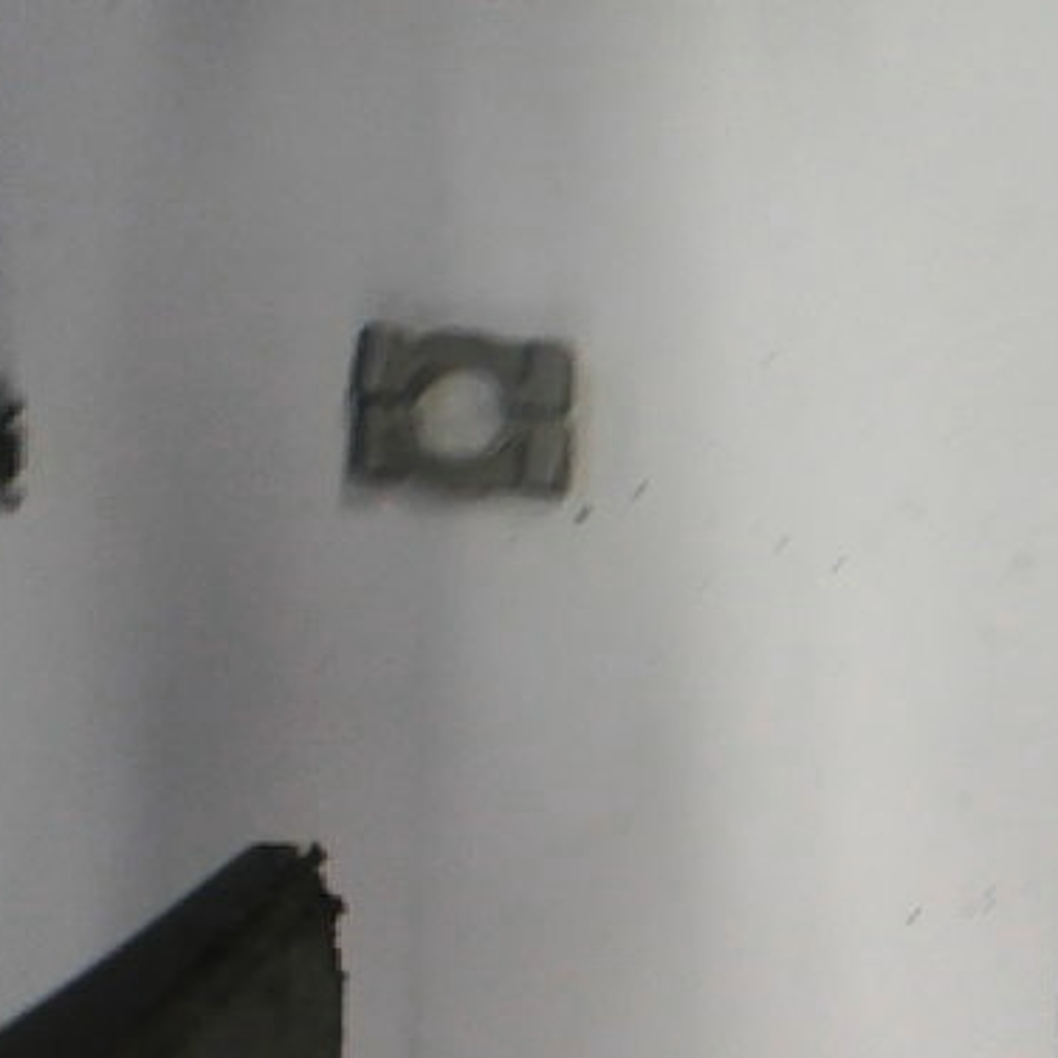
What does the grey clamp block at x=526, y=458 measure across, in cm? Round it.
5
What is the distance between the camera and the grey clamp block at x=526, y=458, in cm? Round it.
32
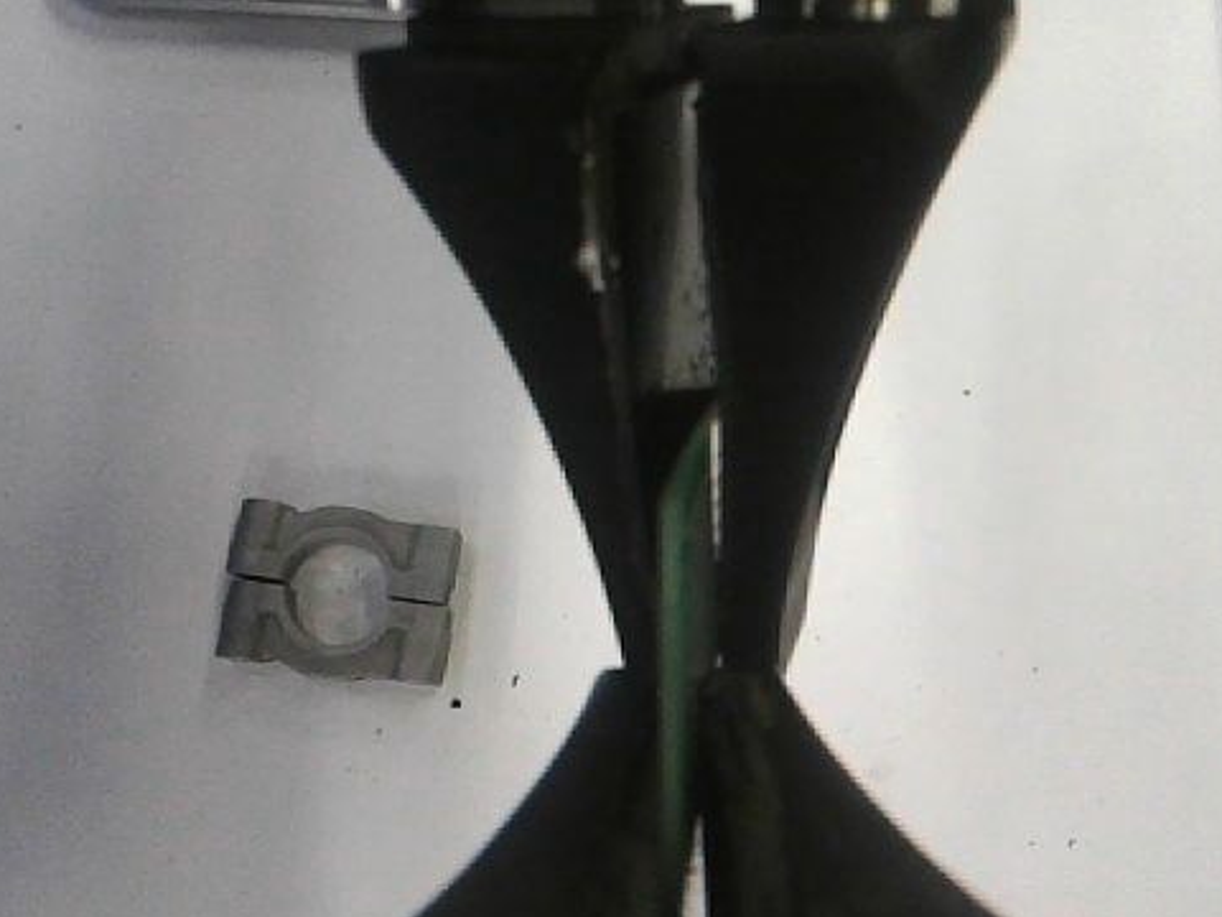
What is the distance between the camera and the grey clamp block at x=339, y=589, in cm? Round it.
30
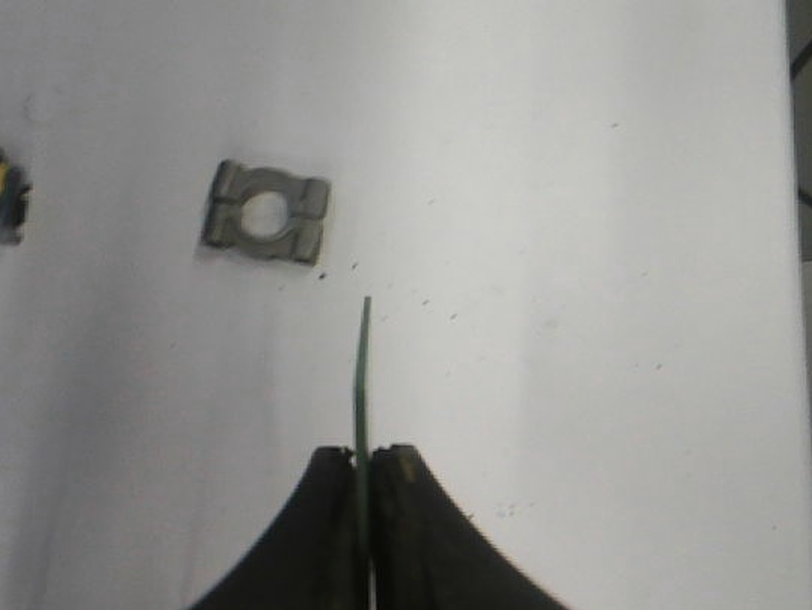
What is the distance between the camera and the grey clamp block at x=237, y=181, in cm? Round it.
33
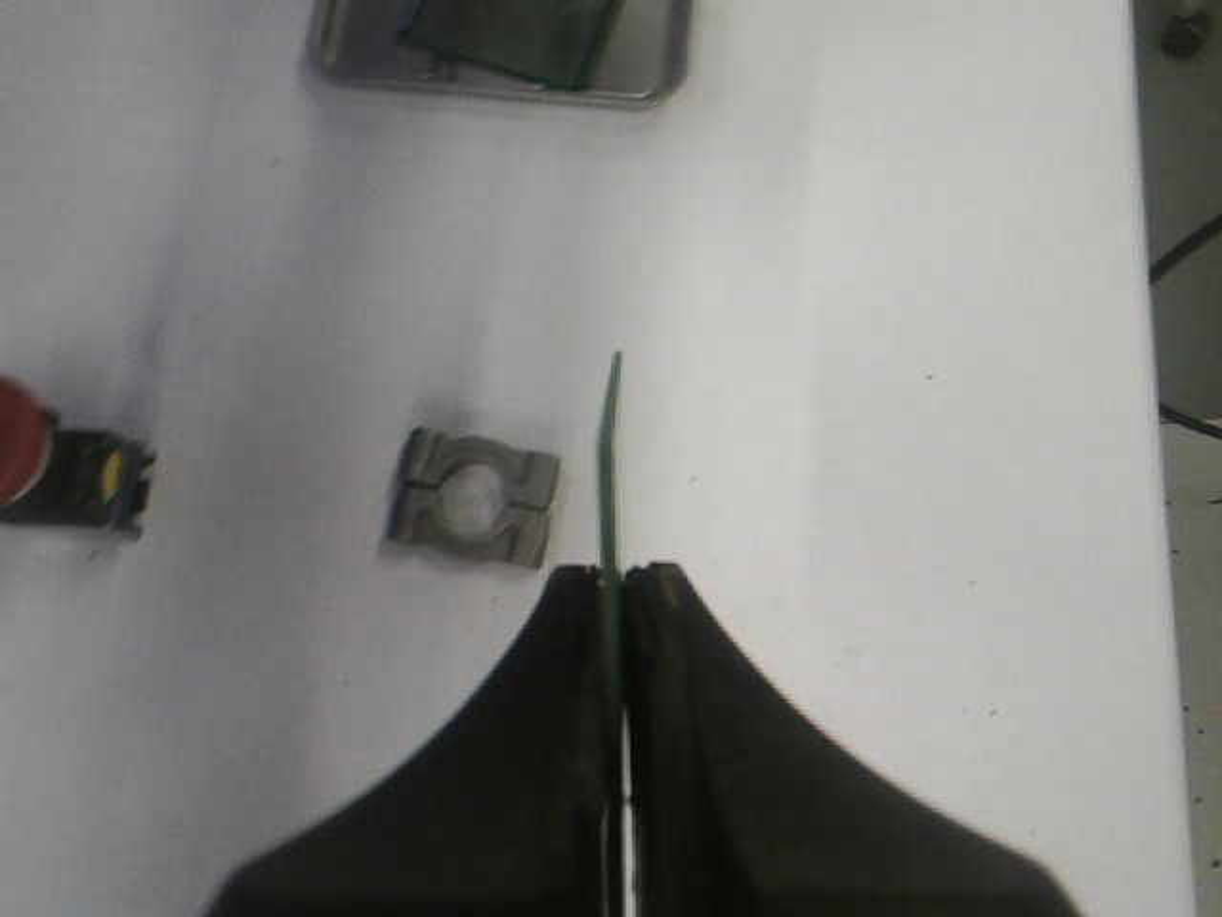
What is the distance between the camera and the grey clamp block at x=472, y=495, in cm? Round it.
32
